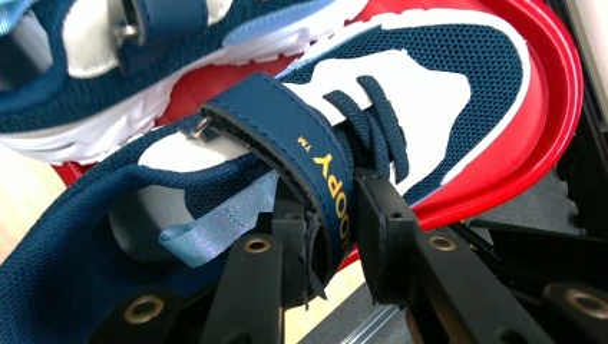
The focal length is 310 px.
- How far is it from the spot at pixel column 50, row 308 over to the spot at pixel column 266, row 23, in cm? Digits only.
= 11.7
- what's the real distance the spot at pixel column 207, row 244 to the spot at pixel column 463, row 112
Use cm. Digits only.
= 12.8
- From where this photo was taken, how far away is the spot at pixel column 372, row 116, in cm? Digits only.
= 12.0
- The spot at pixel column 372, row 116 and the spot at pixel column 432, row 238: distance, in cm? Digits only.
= 6.2
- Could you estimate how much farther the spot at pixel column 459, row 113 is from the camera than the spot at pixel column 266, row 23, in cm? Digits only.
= 2.7
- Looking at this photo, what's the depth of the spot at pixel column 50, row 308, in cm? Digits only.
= 8.9
